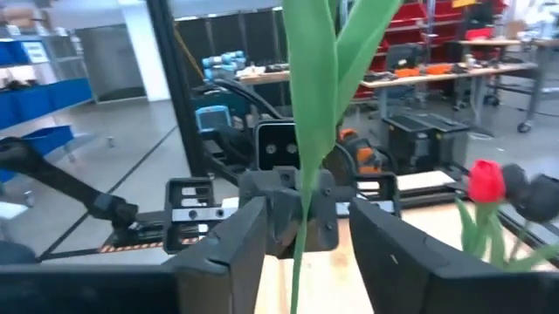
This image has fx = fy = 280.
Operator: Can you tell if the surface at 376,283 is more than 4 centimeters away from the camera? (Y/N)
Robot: Y
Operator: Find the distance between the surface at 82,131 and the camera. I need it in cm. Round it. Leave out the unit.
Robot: 438
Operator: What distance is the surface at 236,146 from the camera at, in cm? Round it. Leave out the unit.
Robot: 286
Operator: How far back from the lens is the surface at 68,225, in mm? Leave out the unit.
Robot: 2485
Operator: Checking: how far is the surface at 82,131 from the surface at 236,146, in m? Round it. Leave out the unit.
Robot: 3.06
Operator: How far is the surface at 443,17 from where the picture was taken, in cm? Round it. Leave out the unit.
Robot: 378
